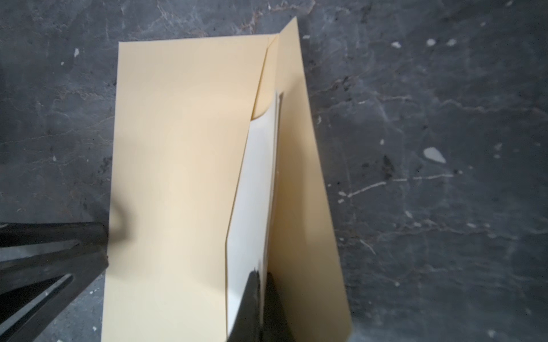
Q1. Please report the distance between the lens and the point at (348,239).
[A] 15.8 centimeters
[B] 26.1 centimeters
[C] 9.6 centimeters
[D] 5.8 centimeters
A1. C

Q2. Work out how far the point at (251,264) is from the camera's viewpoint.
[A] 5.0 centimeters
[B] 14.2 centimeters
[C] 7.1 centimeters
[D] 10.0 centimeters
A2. D

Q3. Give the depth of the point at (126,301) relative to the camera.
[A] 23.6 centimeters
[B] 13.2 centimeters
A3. B

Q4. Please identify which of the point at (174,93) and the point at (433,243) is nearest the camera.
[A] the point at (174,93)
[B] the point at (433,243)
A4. B

